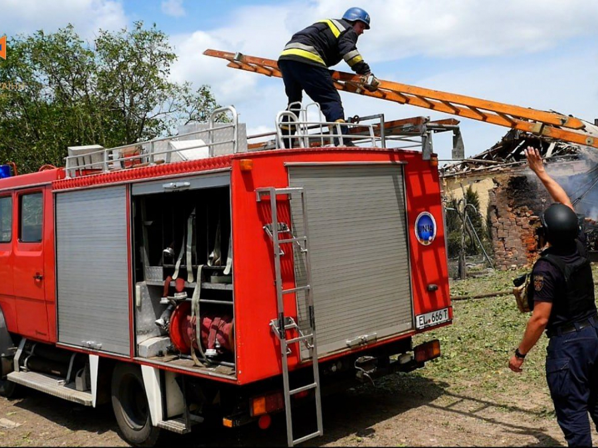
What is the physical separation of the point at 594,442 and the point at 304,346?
99.4 inches

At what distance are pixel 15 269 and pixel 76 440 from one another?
2371 millimetres

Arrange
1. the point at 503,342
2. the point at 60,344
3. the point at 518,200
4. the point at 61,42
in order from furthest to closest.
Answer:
the point at 61,42 > the point at 518,200 > the point at 503,342 > the point at 60,344

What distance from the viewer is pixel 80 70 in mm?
19931

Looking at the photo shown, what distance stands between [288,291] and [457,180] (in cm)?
1759

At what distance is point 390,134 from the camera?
634 cm

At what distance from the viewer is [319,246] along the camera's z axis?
5185 mm

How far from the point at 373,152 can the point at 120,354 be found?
9.95ft

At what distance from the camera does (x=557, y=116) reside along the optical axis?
5436 millimetres

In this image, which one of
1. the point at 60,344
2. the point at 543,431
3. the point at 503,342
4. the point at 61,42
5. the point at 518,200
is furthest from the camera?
the point at 61,42

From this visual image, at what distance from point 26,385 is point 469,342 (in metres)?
5.50

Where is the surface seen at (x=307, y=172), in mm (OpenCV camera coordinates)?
(76, -431, 5129)

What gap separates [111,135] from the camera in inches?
773

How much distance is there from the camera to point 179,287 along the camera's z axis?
5586 millimetres

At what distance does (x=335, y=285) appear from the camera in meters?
5.26

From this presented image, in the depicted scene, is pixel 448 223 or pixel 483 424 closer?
pixel 483 424

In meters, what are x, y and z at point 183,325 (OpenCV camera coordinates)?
(-1.05, 0.92, 5.62)

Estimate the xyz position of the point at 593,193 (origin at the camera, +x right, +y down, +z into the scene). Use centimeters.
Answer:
(742, -77, 1532)

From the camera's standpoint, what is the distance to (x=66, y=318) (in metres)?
6.63

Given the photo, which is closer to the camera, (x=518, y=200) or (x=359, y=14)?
(x=359, y=14)

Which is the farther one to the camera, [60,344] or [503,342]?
[503,342]

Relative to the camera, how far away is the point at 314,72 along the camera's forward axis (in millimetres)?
6549

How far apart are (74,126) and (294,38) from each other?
1421 centimetres
